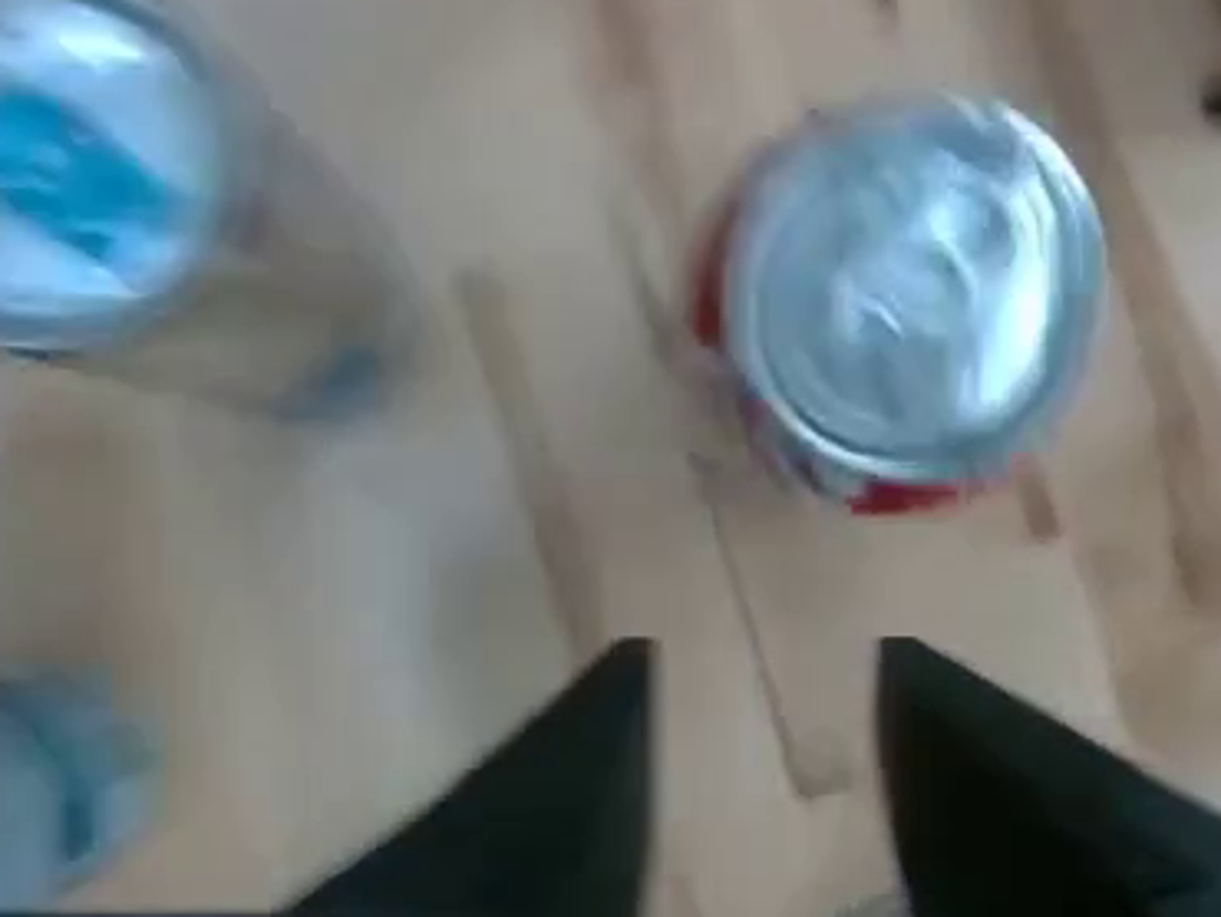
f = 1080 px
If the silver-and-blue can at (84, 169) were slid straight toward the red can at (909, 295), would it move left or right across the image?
right
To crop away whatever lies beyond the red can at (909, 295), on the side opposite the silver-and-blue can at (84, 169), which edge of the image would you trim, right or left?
right
